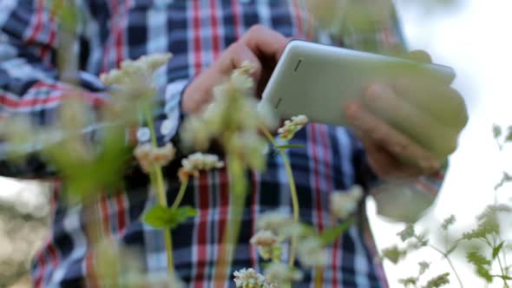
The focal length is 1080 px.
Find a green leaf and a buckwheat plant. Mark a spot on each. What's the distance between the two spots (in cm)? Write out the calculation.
Green leaf: at (167, 216), depth ≈ 73.0 cm
Buckwheat plant: at (234, 142), depth ≈ 67.0 cm
Gap across the image ≈ 6.8 cm
Depth gap = 73.0 - 67.0 = 6.0 cm
Distance = √(gap across the image² + depth gap²) = √(6.8² + 6.0²) = 9.1 cm
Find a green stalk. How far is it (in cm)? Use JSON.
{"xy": [161, 193], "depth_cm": 74.7}
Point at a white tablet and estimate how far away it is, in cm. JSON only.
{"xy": [335, 80], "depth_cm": 109.7}
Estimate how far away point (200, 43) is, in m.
1.422
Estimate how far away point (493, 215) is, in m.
0.807
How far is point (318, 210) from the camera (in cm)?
131.5
